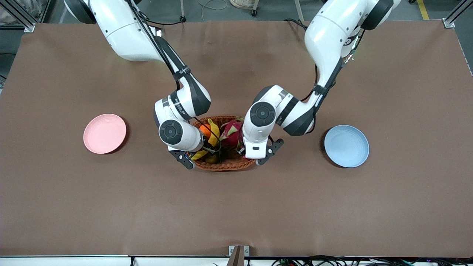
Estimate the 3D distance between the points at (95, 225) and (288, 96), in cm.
92.9
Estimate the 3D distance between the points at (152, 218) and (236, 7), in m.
2.212
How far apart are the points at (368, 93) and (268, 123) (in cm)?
82.1
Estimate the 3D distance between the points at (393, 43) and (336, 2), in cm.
91.1
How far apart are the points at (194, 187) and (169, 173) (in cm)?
12.9
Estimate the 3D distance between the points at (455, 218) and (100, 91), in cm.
168.8
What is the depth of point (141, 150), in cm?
112.1
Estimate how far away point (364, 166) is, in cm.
106.9
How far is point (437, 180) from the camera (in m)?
1.045
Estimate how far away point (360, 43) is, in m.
1.296
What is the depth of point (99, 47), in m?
1.334
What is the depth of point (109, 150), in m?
1.118
